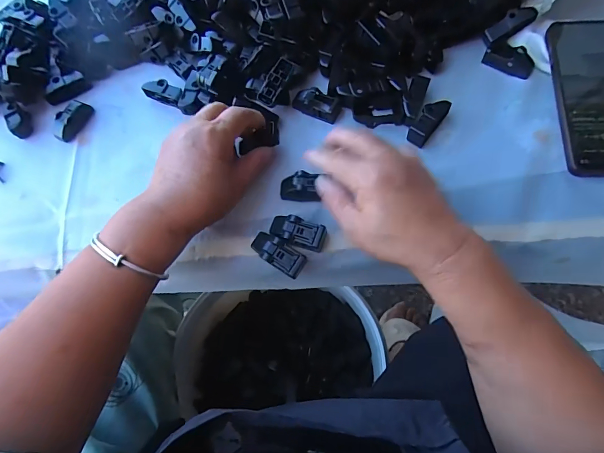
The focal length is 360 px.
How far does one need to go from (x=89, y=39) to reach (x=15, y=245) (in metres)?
0.240

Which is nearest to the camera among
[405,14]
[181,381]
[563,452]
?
[563,452]

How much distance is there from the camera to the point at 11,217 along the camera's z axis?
35.1 cm

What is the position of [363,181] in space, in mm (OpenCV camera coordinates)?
(45, -33, 263)

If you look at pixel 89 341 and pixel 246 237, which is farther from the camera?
pixel 246 237

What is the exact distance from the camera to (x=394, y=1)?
0.376 m

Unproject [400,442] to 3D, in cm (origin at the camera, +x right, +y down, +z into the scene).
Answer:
(5.2, 11.3, 18.6)

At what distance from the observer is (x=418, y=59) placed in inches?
14.48

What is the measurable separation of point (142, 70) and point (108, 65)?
3.7 centimetres

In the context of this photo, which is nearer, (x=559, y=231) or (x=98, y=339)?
(x=98, y=339)

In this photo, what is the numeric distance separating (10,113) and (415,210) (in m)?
0.414

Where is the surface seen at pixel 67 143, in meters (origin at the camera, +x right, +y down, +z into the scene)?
(-0.243, -0.087, 0.382)

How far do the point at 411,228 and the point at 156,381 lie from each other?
0.338 meters

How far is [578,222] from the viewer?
12.12 inches

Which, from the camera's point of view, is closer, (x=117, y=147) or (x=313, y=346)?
(x=117, y=147)

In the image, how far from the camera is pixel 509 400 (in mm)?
240

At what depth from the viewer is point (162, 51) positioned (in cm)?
39.4

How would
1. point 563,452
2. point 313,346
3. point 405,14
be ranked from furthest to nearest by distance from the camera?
point 313,346 → point 405,14 → point 563,452

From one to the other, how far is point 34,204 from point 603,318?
3.247ft

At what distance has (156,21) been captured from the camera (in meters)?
0.391

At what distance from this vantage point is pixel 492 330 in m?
0.239

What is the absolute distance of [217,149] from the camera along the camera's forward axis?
0.290m

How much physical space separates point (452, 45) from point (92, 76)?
0.397m
